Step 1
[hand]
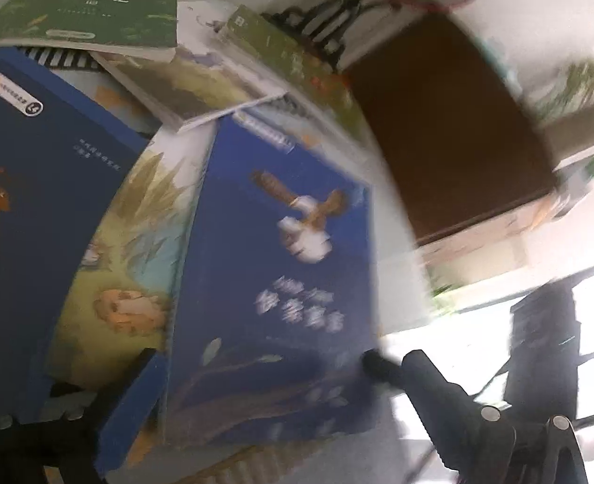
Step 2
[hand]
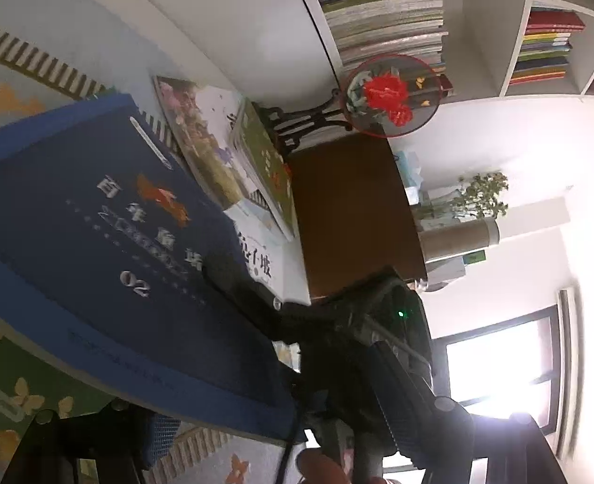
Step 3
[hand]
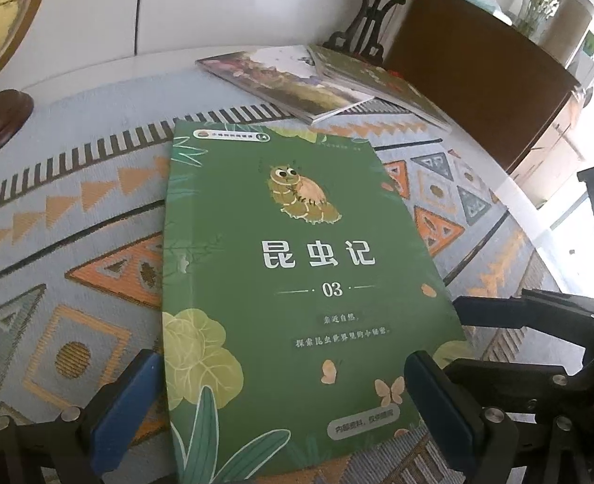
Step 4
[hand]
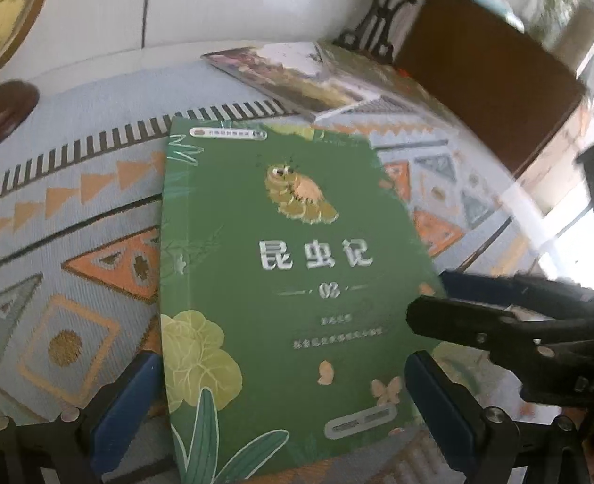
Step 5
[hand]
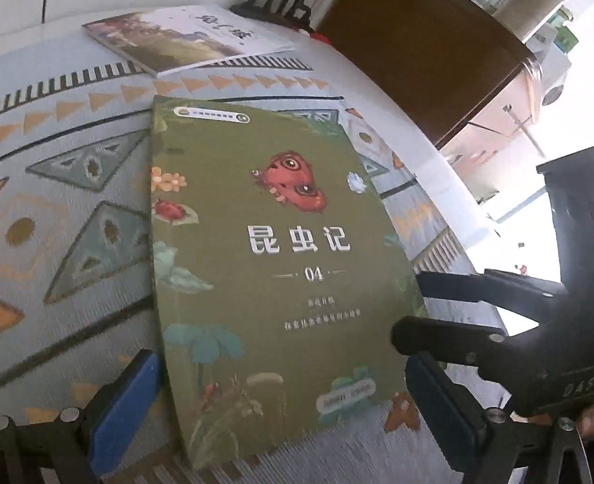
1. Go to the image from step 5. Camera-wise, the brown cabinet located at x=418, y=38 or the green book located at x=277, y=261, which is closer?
The green book
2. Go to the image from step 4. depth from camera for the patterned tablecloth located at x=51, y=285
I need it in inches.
Around 4.1 inches
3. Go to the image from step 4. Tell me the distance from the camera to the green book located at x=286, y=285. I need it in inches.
Around 5.4 inches
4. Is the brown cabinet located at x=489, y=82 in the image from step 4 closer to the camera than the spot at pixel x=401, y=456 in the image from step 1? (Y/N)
N
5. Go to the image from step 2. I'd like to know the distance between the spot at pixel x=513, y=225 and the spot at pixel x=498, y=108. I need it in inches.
Around 49.1 inches
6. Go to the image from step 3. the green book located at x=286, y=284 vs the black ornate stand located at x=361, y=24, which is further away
The black ornate stand
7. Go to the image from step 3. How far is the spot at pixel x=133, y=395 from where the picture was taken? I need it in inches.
Around 2.9 inches
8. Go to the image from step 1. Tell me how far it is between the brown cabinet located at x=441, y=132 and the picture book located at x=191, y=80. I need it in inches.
Around 13.8 inches
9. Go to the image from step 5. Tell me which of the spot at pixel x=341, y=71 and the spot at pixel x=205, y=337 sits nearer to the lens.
The spot at pixel x=205, y=337
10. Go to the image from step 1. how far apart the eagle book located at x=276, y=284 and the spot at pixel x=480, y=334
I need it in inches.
Around 65.6 inches
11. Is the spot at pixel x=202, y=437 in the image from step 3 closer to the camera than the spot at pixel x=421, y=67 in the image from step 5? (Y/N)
Y
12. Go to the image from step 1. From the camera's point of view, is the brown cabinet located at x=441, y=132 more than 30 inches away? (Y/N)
N
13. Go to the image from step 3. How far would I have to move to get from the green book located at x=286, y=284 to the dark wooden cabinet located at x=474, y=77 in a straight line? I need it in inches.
Around 21.5 inches
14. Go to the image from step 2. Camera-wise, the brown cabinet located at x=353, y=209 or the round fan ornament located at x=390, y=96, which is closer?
The round fan ornament
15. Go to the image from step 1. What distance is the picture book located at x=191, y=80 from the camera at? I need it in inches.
Around 7.3 inches
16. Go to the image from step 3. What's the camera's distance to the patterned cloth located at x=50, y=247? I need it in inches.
Around 4.5 inches
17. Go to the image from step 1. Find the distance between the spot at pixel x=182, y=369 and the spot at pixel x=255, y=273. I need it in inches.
Around 2.7 inches
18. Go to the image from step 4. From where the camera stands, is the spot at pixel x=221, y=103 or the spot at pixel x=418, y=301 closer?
The spot at pixel x=418, y=301
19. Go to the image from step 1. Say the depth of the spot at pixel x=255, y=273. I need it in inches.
Around 6.4 inches
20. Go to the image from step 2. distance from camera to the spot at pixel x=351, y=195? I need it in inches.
Around 24.6 inches
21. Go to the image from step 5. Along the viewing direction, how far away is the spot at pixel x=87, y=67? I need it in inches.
Around 6.6 inches
